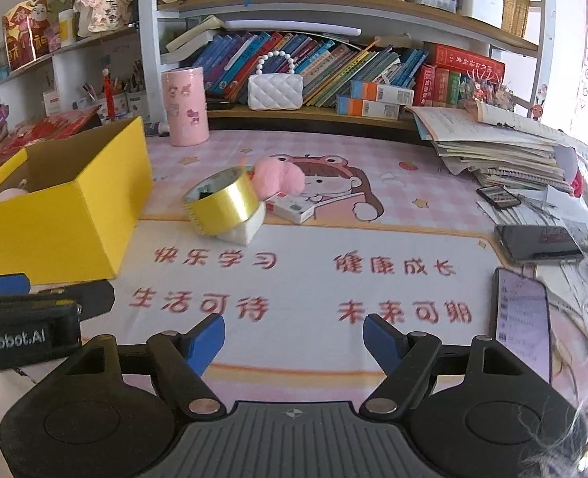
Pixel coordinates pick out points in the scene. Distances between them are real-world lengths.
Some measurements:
Question: distance between point (428,42) and point (364,228)? Roughly is fine.
Answer: 65 centimeters

Question: is point (62,241) further away than 15 centimeters from cam
Answer: yes

Question: How far from the camera would you say point (234,321) is? Roughly is fine.
Answer: 25 centimeters

Question: Can you tell me which is farther away, point (364,228) or point (176,34)?
Answer: point (176,34)

Question: How do point (144,224) and point (428,42) compare, which is closer to the camera?
Answer: point (144,224)

Question: From where this photo was taken, how far away is point (192,50)? Roughly is fine.
Answer: 59 centimeters

